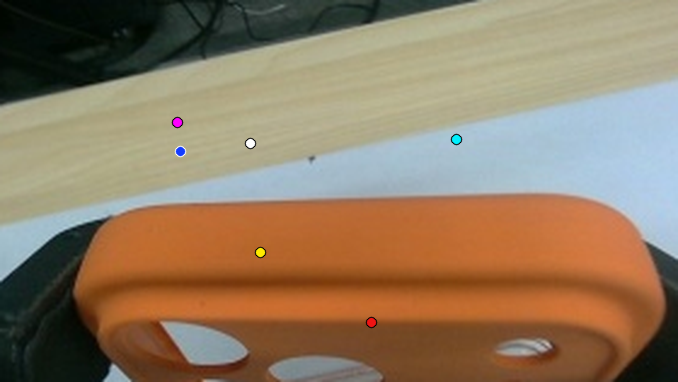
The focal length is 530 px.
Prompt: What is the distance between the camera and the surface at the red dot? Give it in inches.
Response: about 2.4 inches

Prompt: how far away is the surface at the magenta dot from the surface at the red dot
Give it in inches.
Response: about 10.5 inches

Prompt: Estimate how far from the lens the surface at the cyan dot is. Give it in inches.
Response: about 10.3 inches

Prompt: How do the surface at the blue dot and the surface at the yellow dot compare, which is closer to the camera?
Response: the surface at the yellow dot

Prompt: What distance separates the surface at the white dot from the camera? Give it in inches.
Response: about 11.5 inches

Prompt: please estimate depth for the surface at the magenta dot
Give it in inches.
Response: about 11.9 inches

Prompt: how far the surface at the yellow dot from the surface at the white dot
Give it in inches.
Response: about 9.3 inches

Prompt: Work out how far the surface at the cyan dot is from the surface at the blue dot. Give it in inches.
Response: about 5.9 inches

